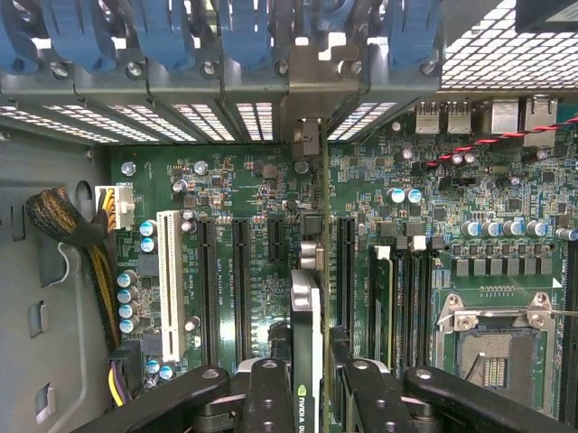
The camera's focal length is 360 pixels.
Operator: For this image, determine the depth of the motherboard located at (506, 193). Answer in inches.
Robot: approx. 8.4 inches
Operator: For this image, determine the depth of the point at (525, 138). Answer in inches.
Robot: approx. 7.2 inches
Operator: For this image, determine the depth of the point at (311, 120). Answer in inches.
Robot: approx. 5.4 inches
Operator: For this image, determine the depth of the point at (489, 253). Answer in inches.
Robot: approx. 8.4 inches
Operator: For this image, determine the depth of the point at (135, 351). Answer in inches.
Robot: approx. 8.1 inches
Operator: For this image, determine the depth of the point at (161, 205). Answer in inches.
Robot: approx. 8.2 inches
